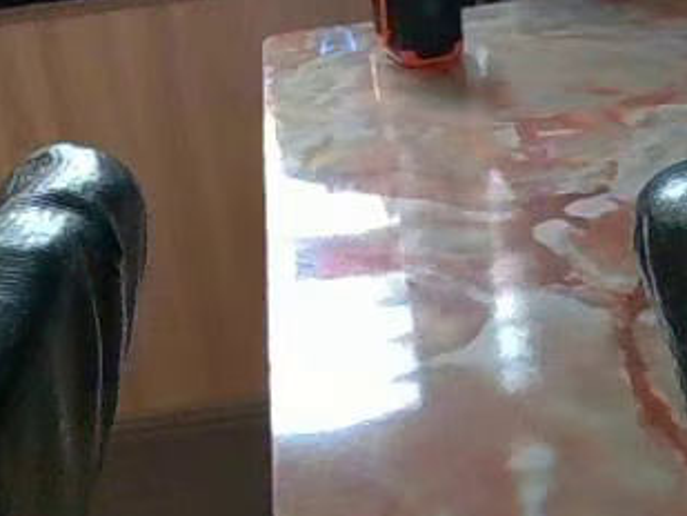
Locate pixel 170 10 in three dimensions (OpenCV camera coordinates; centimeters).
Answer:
(-20.1, -28.8, 102.1)

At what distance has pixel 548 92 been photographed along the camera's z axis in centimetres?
54.0

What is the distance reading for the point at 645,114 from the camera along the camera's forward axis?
0.50 meters

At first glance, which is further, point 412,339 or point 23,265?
point 412,339

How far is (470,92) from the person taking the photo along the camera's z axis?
1.819 feet

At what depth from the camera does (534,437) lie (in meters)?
0.29

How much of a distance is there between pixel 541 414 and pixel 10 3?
0.89 meters

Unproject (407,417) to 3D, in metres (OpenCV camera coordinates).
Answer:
(0.021, 0.051, 0.301)

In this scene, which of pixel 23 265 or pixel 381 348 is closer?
pixel 23 265

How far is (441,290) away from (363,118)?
0.647 ft

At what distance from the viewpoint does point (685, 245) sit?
9.4cm

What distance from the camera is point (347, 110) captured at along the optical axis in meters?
0.55

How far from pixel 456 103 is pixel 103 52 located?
0.63 meters

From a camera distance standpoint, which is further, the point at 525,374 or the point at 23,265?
the point at 525,374

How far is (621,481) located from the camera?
0.884ft

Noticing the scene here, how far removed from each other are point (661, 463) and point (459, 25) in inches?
15.80

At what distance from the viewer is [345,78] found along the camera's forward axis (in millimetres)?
606

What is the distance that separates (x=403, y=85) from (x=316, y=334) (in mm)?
280

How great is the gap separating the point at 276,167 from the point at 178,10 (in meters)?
0.62

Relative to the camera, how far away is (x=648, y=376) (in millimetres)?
305

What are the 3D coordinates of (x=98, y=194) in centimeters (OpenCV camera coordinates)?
(-2.5, -0.7, 9.4)
